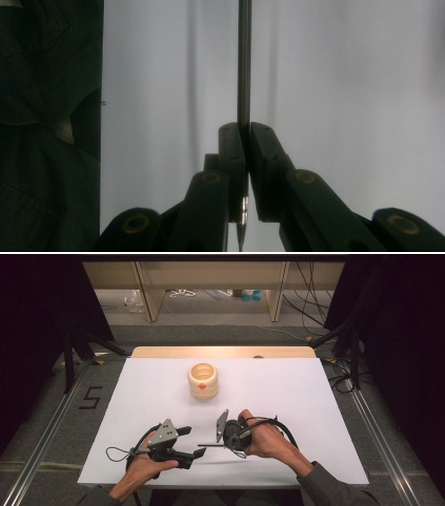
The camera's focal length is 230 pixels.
(1) The spot at <228, 111> is how far from the stick at pixel <244, 63>?
Solution: 8.7 centimetres.
(2) How far away does the stick at pixel <244, 63> sit from the point where this was shot?
Solution: 9.0 centimetres.
(3) From where this photo was taken, how far away is the spot at <158, 48>?
Solution: 16.5 centimetres.
(4) Now find how far the spot at <117, 65> is from the spot at <419, 73>.
Solution: 25.5 centimetres.
(5) How far is the spot at <406, 184> from me, looking through this camera?
Solution: 20.8 centimetres.
(6) Is the spot at <51, 101> in front of the spot at <228, 111>, as seen from the camera?
Solution: No.
